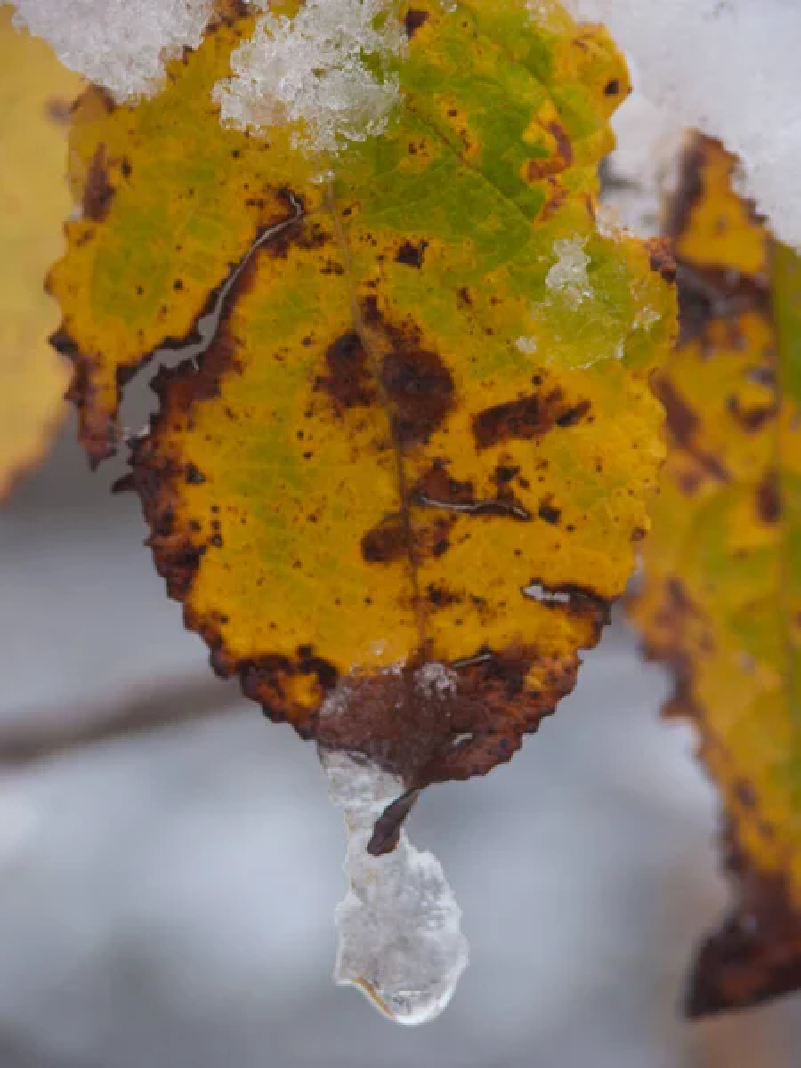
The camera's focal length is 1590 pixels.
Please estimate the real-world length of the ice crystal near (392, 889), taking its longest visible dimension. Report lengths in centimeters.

2.5 centimeters.

